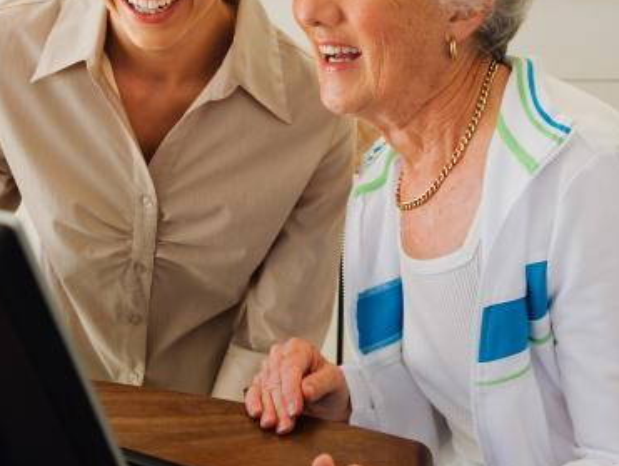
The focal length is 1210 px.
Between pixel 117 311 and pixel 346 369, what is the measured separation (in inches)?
16.9

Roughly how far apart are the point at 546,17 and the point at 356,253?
4.08ft

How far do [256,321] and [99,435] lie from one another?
100 cm

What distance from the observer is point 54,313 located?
1.74 ft

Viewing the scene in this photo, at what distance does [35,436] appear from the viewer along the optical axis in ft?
1.93

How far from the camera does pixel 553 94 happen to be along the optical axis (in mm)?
1137

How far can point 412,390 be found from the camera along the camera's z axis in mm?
1272

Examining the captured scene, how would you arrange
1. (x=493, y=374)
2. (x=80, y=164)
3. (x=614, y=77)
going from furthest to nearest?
1. (x=614, y=77)
2. (x=80, y=164)
3. (x=493, y=374)

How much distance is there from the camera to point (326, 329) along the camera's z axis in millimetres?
1686

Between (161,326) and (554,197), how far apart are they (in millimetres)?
711

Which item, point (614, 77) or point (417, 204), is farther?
point (614, 77)

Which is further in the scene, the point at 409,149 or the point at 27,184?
the point at 27,184

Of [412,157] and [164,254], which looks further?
[164,254]

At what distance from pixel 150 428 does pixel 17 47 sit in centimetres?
62

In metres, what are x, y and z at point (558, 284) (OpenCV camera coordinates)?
(0.22, 0.05, 1.07)

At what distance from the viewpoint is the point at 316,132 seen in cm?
156

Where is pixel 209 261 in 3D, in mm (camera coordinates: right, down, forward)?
(-129, 37, 1563)

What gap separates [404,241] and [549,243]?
0.22 meters

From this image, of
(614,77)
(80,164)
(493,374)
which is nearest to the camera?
(493,374)

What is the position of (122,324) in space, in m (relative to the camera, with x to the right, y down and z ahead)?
(-0.25, 0.12, 1.59)

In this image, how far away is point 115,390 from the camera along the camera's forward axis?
119 centimetres

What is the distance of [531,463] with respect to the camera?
1133 millimetres

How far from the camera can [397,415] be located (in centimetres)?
128
